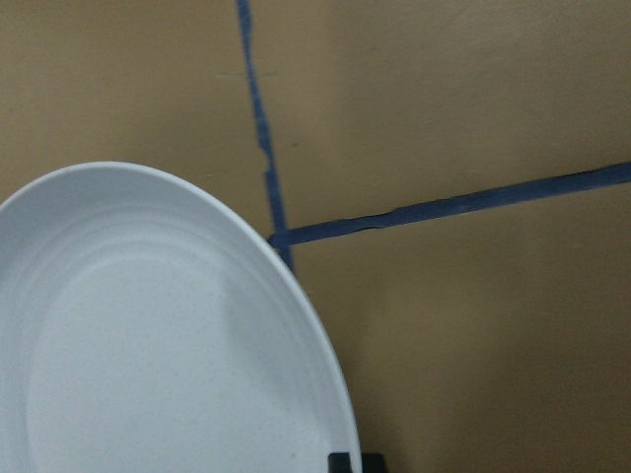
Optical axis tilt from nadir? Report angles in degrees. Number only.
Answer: 21
